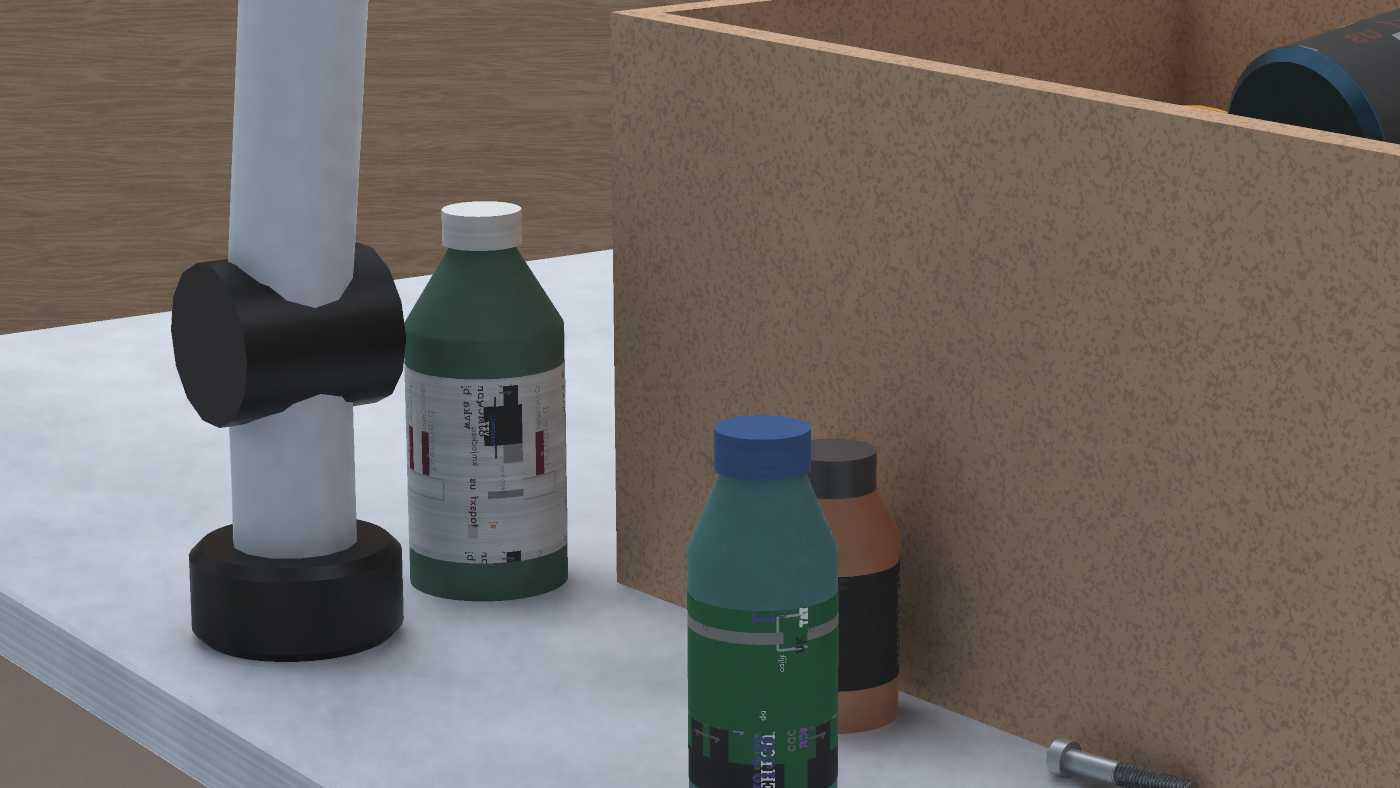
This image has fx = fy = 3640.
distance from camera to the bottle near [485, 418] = 4 ft
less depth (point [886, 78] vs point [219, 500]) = point [886, 78]
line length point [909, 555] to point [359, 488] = 1 ft
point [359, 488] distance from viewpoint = 5 ft
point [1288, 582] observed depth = 4 ft
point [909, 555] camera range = 4 ft
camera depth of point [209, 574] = 4 ft
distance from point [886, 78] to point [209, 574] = 1 ft
